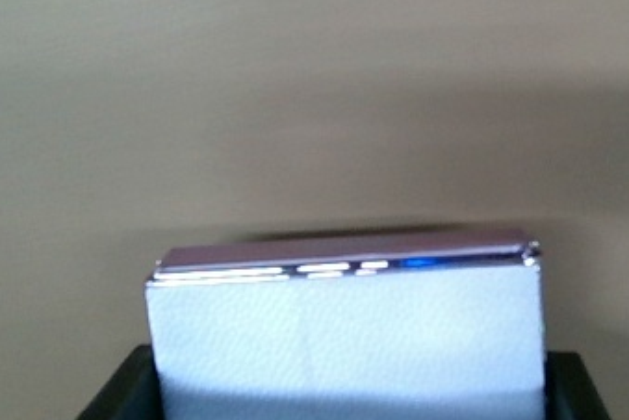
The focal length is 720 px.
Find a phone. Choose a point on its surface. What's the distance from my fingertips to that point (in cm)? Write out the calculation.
Where the fingertips would meet: at (365, 376), depth ≈ 16.4 cm
Phone: at (353, 380), depth ≈ 13.3 cm
Ahead = object depth - fingertip depth = 13.3 - 16.4 = -3.1 cm
Right of the fingertips ≈ 0.0 cm
Down from the fingertips ≈ -1.1 cm
Straight-line distance = √(ahead² + right² + down²) = √((-3.1)² + 0.0² + (-1.1)²) = 3.3 cm
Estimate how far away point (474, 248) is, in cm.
13.4
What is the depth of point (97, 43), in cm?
16.6
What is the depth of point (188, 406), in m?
0.134
